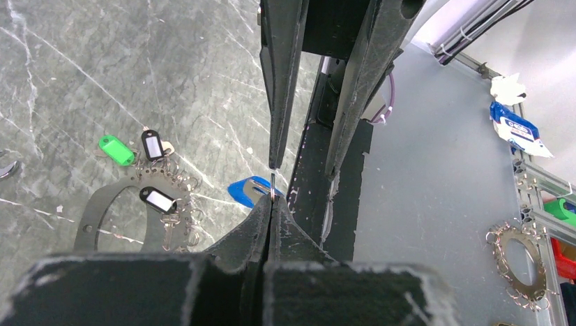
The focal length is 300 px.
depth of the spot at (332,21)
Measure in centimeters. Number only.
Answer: 16.1
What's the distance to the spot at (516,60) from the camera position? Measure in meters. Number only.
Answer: 0.913
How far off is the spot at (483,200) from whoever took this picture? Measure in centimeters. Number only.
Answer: 60.1
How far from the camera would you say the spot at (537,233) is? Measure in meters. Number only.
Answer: 0.620
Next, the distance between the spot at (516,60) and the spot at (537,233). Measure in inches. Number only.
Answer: 22.5
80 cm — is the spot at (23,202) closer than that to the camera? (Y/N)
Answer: Y
